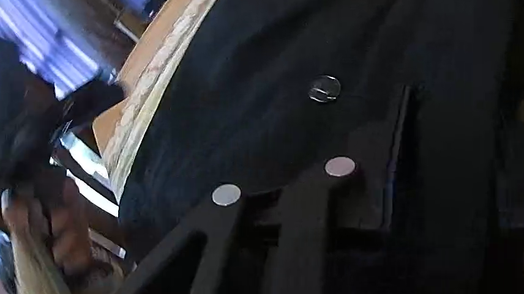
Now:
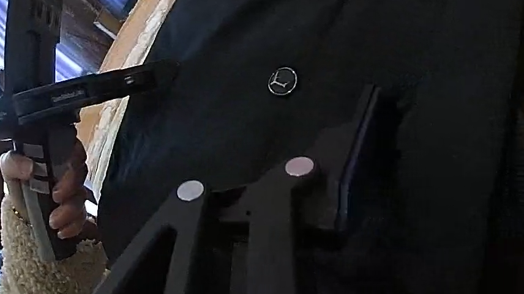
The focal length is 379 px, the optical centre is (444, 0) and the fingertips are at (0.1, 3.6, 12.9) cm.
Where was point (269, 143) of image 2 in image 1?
[306, 148]
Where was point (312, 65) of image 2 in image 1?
[351, 75]
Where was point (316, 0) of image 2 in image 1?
[356, 13]
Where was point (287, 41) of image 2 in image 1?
[325, 50]
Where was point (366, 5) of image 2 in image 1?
[409, 18]
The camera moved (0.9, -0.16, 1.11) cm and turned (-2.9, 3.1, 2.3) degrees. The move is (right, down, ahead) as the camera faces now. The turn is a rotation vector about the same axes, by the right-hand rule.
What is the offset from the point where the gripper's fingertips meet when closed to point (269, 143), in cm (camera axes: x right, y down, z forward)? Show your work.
Same point in image 1: (306, 148)
Lens distortion: too large to triangulate
Depth: about 14.1 cm
Right of the camera: about -7.5 cm
Down from the camera: about 6.2 cm
From the fingertips = (right, down, depth) - fingertips = (-7.5, 6.2, 14.1) - (0.1, 3.6, 12.9) = (-7.6, 2.6, 1.2) cm
Between the fingers? no
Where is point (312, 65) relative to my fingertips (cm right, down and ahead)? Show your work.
Same point in image 1: (351, 75)
Lens distortion: too large to triangulate
Depth: about 15.9 cm
Right of the camera: about -5.9 cm
Down from the camera: about 2.9 cm
From the fingertips = (right, down, depth) - fingertips = (-5.9, 2.9, 15.9) - (0.1, 3.6, 12.9) = (-6.0, -0.7, 3.0) cm
Between the fingers? no
